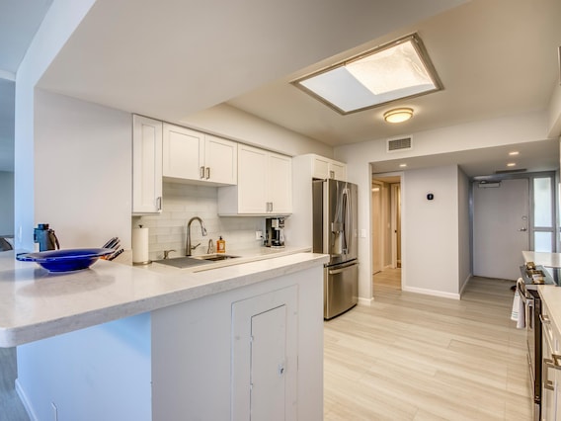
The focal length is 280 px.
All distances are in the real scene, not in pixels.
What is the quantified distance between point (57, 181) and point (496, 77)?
354cm

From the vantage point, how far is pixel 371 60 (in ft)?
7.11

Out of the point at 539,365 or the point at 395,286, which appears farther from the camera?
the point at 395,286

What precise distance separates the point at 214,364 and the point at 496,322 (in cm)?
404

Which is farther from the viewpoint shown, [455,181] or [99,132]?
[455,181]

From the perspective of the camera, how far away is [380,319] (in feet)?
12.2

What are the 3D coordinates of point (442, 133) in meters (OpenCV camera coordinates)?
(2.17, -1.02, 3.73)

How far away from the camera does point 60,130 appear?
1.84 metres

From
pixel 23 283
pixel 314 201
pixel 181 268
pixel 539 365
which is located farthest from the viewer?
pixel 314 201

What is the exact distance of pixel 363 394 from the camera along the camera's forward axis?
2.19 metres

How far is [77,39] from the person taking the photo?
49.7 inches

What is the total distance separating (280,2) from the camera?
1.11 metres

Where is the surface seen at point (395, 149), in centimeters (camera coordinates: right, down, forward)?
(170, -90, 413)

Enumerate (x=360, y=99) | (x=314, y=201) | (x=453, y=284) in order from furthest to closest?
1. (x=453, y=284)
2. (x=314, y=201)
3. (x=360, y=99)

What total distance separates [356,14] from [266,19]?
1.27 ft

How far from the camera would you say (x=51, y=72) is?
5.13 feet

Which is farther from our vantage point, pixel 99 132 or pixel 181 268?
pixel 181 268

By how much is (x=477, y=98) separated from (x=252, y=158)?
2.46 metres

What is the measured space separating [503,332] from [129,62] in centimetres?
448

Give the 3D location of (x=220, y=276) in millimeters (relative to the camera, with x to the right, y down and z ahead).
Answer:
(-235, 257, 1081)

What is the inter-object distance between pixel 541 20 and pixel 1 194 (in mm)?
10413

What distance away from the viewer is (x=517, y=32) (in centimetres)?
183

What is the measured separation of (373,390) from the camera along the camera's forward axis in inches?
88.2
